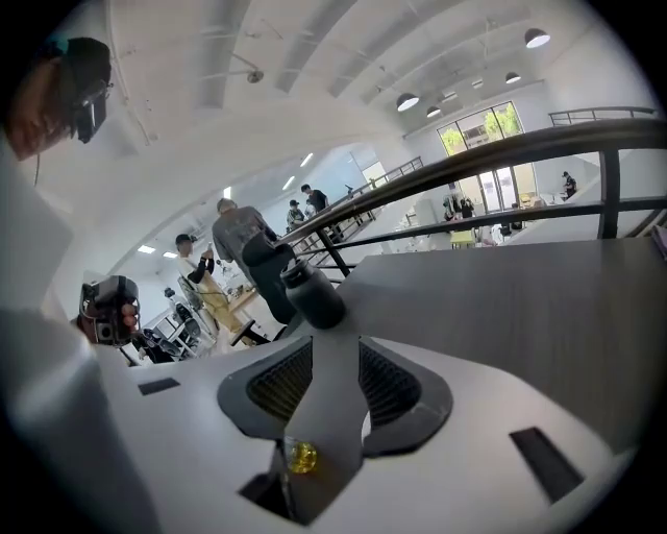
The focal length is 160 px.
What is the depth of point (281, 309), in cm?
112.6
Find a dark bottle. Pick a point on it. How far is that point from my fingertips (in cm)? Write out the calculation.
Where the fingertips would meet: pixel (324, 337), depth ≈ 10.7 cm
Dark bottle: pixel (313, 297), depth ≈ 42.7 cm
Ahead = object depth - fingertip depth = 42.7 - 10.7 = 32.0 cm
Right of the fingertips ≈ -5.2 cm
Down from the fingertips ≈ 4.1 cm
Straight-line distance = √(ahead² + right² + down²) = √(32.0² + (-5.2)² + 4.1²) = 32.7 cm
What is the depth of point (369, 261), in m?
0.637
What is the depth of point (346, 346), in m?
0.357
